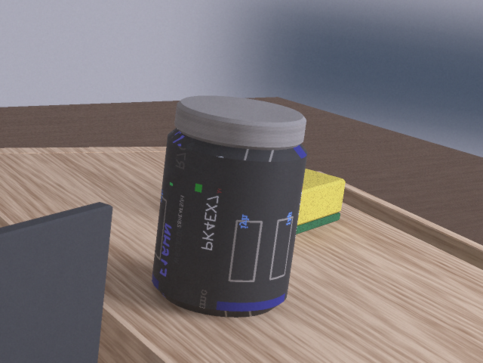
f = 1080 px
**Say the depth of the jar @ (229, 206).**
Measured from the camera, the jar @ (229, 206) is 566 mm away.

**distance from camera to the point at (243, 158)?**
From the lens, the point at (243, 158) is about 561 mm away.

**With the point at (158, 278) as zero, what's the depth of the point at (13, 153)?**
Along the depth axis, the point at (13, 153) lies beyond the point at (158, 278) by 282 mm.

